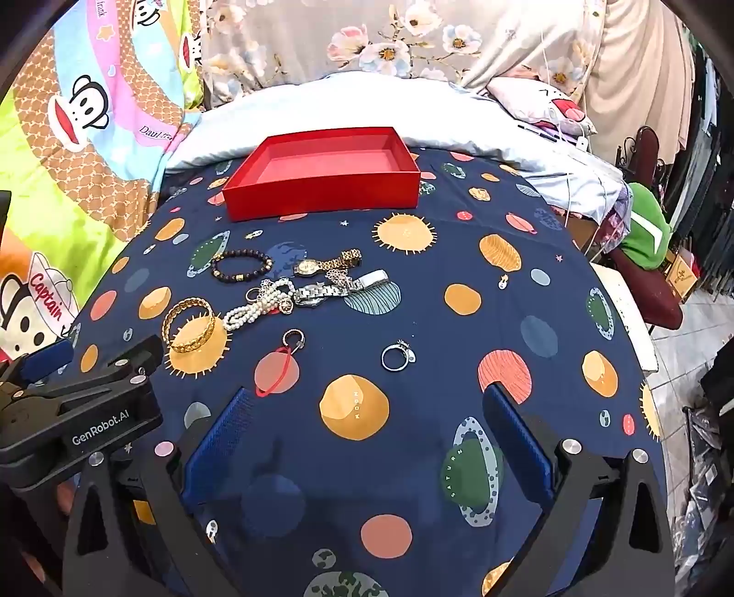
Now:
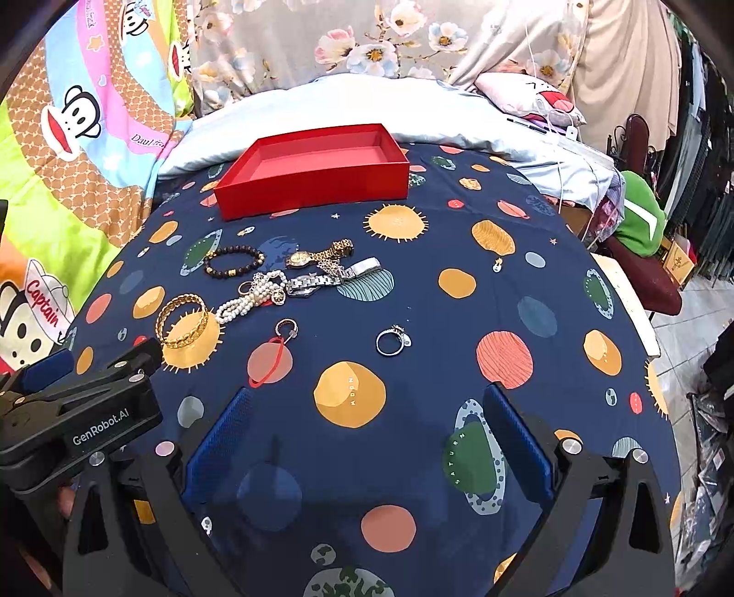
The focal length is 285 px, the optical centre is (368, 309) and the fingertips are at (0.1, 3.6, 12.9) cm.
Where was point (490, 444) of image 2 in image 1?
[486, 461]
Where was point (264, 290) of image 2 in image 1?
[271, 299]
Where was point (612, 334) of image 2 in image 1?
[610, 355]
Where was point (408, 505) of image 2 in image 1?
[405, 515]
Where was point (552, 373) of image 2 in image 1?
[550, 393]
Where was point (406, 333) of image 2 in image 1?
[410, 349]
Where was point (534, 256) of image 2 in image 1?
[539, 273]
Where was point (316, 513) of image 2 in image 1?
[318, 520]
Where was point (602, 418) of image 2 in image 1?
[595, 438]
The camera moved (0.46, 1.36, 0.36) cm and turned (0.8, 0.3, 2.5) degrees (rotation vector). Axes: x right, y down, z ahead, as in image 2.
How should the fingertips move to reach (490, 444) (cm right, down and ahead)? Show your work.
In image 1: (486, 461)
Lens distortion: too large to triangulate
Depth ≈ 15.2 cm
Right of the camera ≈ 7.6 cm
Down from the camera ≈ 8.5 cm
Offset = (right, down, depth) − fingertips = (7.6, 8.5, 15.2) − (0.1, 3.6, 12.9) = (7.5, 4.9, 2.3) cm
If I closed now, would that point be between the fingertips? no
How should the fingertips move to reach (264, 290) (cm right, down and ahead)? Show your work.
In image 1: (271, 299)
Lens distortion: small
With the camera's turn undone = (271, 299) rotated by (-0.8, -0.3, -2.5) degrees = (269, 307)
Parallax in y = 307 − 290 = 17 px
Pixels from centre = 307 − 309 = -2 px
Depth = (focal length × move down − pixels from centre × move ahead) ÷ parallax = (285 × 1.36 − (-2) × 0.36) ÷ 17 = (387.6 − (-0.72)) ÷ 17 = 388.32 ÷ 17 = 22.8 cm
Right of the camera ≈ -8.8 cm
Down from the camera ≈ -1.6 cm
Offset = (right, down, depth) − fingertips = (-8.8, -1.6, 22.8) − (0.1, 3.6, 12.9) = (-8.9, -5.2, 9.9) cm
If I closed now, would that point be between the fingertips? no
